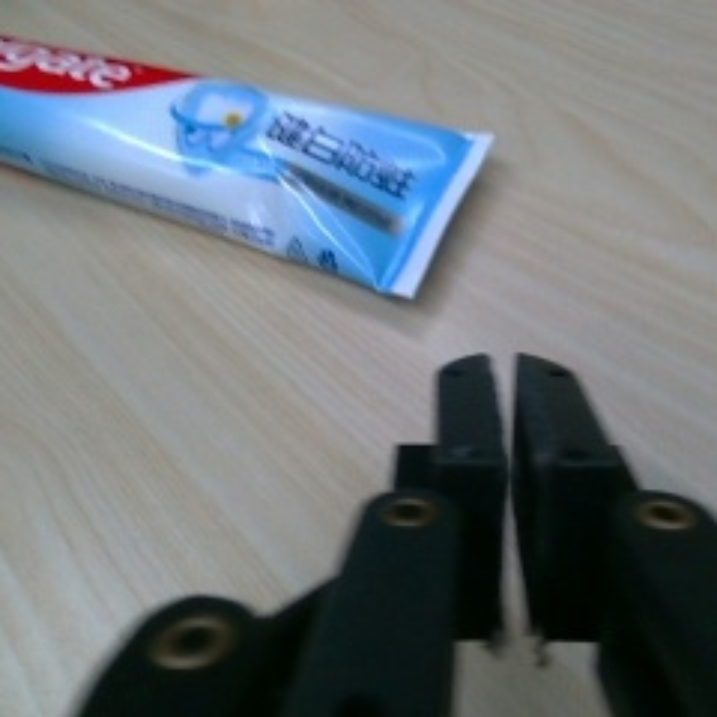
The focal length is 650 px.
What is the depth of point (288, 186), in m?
0.172
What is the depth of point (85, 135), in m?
0.186
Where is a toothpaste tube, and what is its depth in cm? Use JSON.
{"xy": [327, 183], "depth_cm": 17.3}
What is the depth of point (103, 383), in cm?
16.6
